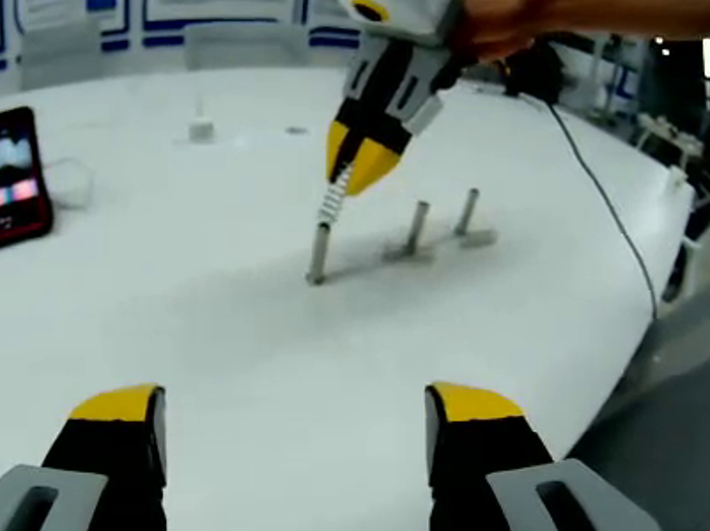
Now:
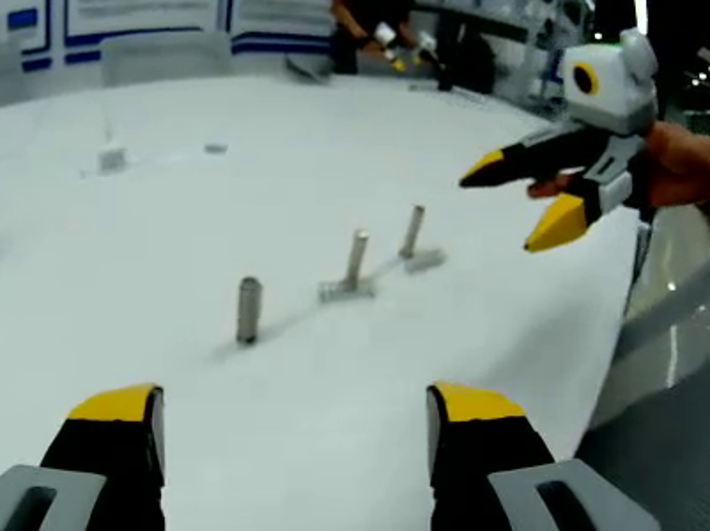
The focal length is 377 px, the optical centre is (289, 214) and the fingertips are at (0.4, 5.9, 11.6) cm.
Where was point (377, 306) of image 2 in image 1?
[432, 271]
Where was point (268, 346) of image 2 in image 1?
[335, 289]
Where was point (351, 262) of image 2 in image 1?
[413, 228]
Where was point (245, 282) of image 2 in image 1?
[320, 227]
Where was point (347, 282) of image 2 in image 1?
[408, 247]
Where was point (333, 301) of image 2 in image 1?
[395, 262]
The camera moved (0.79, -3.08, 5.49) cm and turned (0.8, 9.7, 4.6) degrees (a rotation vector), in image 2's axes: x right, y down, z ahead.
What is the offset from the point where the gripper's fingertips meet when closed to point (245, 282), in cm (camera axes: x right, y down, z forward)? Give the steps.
Same point in image 1: (320, 227)
Lens distortion: small
Without the rotation = (320, 227) rotated by (-0.8, -9.7, -4.6) degrees = (257, 232)
Parallax in y = 232 - 282 = -50 px
Pixels from centre = 232 - 214 = 18 px
Depth = (focal length * move down - pixels from centre * move ahead) / parallax = (377 * (-3.08) - 18 * 5.49) / (-50) = (-1161.16 - 98.82) / (-50) = -1259.98 / (-50) = 25.2 cm
Right of the camera = (x - centre x) * depth / focal length = (245 - 289) * 25.2 / 377 = -2.9 cm
Down from the camera = (y - centre y) * depth / focal length = (282 - 214) * 25.2 / 377 = 4.5 cm
From the fingertips = (right, down, depth) - fingertips = (-2.9, 4.5, 25.2) - (0.4, 5.9, 11.6) = (-3.3, -1.4, 13.6) cm
Would the fingertips close on that exact spot? no
